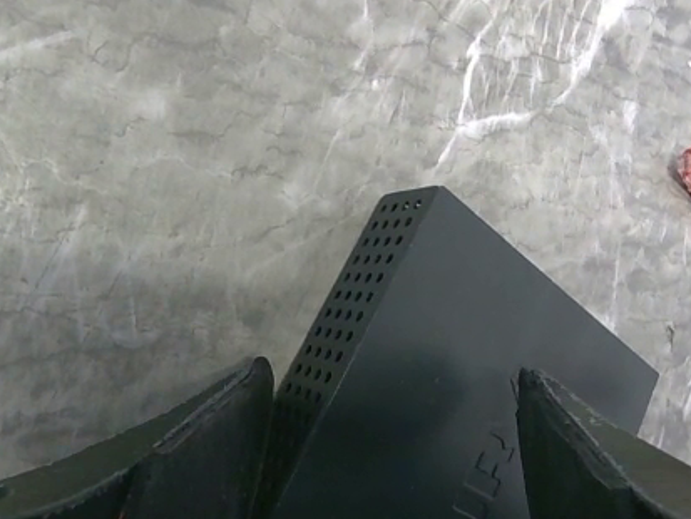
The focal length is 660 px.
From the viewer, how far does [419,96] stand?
17.8cm

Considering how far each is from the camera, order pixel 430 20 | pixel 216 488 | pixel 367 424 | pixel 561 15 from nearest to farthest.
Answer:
1. pixel 216 488
2. pixel 367 424
3. pixel 430 20
4. pixel 561 15

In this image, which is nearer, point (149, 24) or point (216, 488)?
point (216, 488)

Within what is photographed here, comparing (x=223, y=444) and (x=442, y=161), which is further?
(x=442, y=161)

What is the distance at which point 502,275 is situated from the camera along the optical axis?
0.156 meters

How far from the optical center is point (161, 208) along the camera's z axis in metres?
0.146

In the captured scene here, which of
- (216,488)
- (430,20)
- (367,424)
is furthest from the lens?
(430,20)

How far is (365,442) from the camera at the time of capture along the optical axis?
0.138 m

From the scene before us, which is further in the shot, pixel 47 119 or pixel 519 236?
pixel 519 236

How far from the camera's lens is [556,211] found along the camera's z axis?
0.667 feet

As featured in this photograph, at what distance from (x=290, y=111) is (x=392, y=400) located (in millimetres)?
72

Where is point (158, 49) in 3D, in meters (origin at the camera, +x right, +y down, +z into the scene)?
(-0.039, -0.044, 0.146)

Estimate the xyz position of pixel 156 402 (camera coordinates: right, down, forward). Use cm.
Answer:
(-4.0, 3.1, 14.4)

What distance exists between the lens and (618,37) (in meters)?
0.219

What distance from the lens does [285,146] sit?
160 millimetres

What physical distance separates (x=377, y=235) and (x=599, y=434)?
78 millimetres

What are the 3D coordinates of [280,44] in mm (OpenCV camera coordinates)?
(-15, -50, 159)

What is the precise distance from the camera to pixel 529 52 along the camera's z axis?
0.651 feet

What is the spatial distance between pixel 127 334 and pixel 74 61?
0.056 metres

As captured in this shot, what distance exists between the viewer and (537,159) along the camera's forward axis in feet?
0.654

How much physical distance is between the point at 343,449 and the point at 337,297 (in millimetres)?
39

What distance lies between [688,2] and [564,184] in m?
0.100
